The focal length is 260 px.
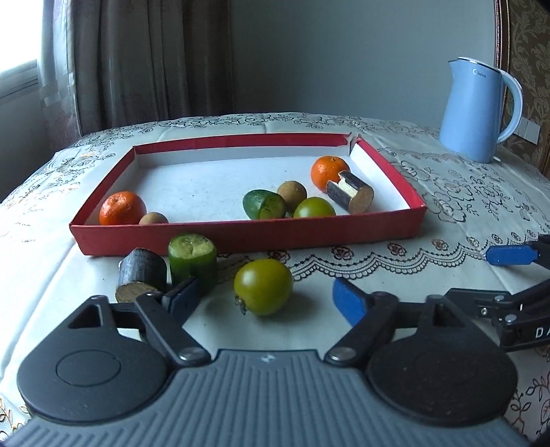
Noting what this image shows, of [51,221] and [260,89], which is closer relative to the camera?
[51,221]

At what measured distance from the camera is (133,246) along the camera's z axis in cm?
18.2

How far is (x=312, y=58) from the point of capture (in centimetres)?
99.6

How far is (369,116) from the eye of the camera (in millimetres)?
1060

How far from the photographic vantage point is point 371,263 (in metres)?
0.192

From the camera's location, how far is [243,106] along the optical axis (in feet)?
4.068

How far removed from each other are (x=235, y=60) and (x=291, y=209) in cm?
119.4

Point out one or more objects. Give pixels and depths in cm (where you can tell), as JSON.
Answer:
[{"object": "green tomato", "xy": [315, 208], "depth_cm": 20.0}, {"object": "blue kettle", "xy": [478, 110]}, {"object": "red tray", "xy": [248, 237], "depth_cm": 18.7}]

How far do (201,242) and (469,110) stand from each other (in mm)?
588

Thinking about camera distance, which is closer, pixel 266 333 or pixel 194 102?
pixel 266 333

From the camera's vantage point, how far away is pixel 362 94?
1.013 meters

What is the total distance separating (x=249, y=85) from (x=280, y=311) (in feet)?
4.093

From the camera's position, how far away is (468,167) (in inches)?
15.26

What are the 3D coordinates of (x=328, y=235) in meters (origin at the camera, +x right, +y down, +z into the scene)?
(0.047, 0.014, 0.197)

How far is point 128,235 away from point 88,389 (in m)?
0.151

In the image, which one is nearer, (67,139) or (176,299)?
(176,299)

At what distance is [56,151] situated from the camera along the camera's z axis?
558mm

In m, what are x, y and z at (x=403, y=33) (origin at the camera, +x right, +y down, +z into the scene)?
(0.596, -0.811, 0.793)
